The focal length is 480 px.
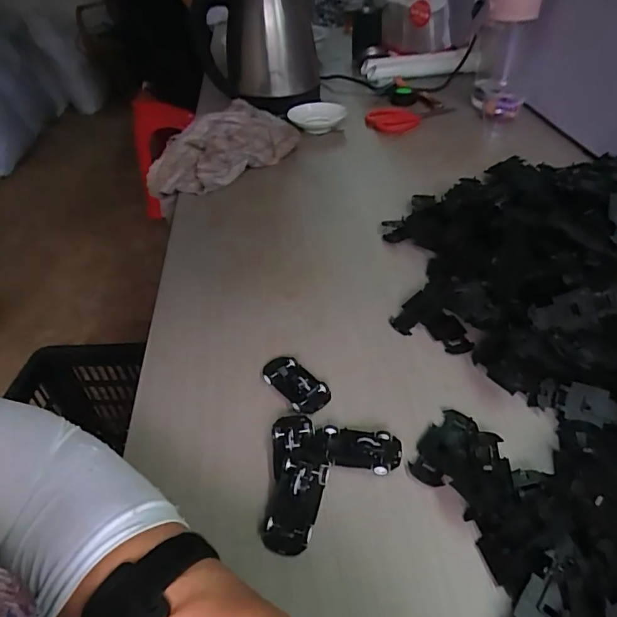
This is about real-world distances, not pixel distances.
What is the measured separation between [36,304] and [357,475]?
1.578m

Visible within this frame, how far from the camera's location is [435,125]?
75.3 cm

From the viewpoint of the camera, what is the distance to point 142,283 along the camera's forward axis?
152.6 centimetres

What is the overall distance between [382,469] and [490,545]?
0.077 meters

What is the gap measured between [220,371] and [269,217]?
0.783ft

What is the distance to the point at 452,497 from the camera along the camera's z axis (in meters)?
0.312

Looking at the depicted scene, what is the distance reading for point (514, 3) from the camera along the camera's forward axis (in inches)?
27.92

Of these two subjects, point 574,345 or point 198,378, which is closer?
point 574,345

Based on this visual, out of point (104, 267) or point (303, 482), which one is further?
point (104, 267)

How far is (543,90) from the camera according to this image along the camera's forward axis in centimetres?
83.2

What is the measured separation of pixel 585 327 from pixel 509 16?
0.594 meters

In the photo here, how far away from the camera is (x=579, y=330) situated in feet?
1.162

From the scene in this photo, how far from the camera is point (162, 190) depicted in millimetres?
655

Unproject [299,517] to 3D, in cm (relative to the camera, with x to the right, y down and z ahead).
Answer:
(-0.6, 13.2, 30.0)

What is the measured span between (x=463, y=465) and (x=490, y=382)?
8.8 cm

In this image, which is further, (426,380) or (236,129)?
(236,129)

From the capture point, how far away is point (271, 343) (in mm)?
420

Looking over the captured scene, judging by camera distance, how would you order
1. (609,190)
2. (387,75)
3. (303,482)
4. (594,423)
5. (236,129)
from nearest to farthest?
(303,482), (594,423), (609,190), (236,129), (387,75)

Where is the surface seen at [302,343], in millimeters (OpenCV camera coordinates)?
(-5, 31, 420)

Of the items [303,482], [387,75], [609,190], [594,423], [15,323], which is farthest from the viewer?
[15,323]

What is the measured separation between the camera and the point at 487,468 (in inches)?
12.29

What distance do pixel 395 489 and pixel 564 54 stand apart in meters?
0.802

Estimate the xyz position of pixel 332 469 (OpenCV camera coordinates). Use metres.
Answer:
(0.017, 0.111, 0.327)
